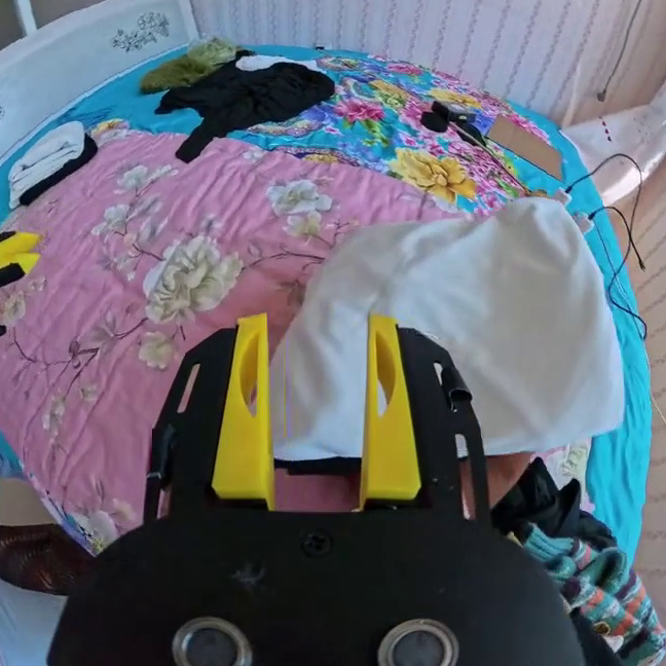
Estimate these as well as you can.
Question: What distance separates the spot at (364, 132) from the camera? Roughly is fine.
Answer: 0.61 m

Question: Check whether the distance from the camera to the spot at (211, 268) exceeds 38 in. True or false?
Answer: False

